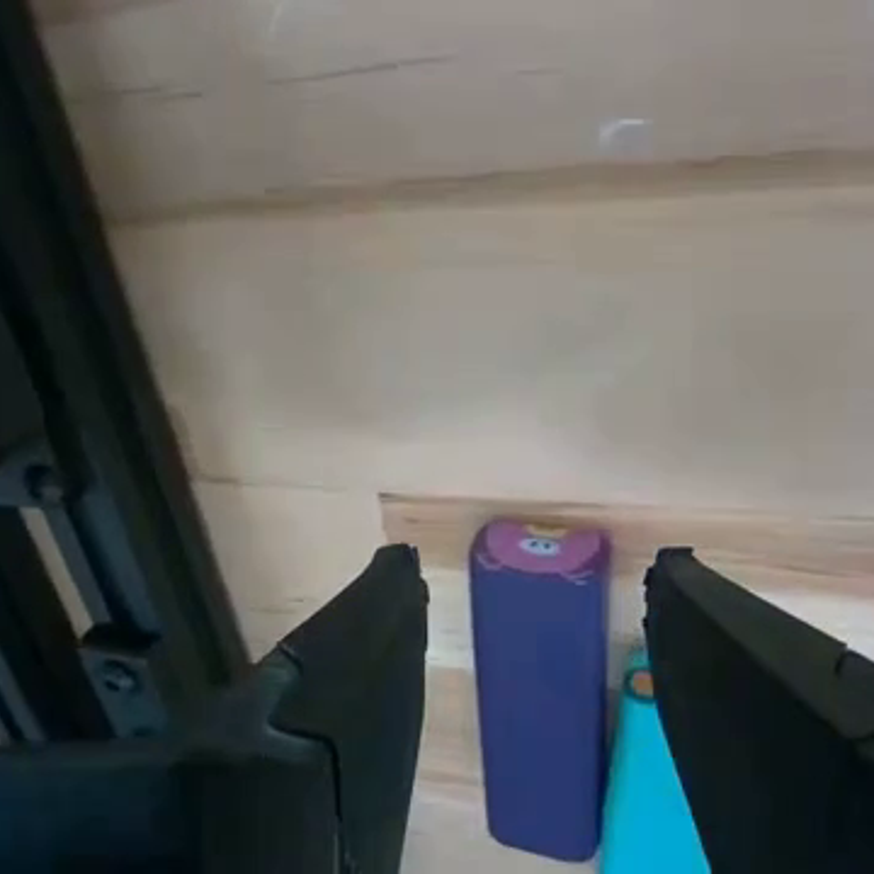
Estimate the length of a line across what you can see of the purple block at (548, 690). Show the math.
Real size ≈ 2.4 cm
Edges: (479, 690), (605, 690)
Size in the image = 605 − 479 = 126 px
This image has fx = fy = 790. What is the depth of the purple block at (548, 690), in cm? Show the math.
Distance from the camera = focal length × real size ÷ size in the image = 790 × 2.4 ÷ 126 = 15.0 cm
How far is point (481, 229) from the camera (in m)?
0.12
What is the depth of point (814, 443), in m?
0.12
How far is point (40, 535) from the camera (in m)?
0.18
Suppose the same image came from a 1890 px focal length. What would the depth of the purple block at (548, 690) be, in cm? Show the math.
Distance from the camera = focal length × real size ÷ size in the image = 1890 × 2.4 ÷ 126 = 36.0 cm
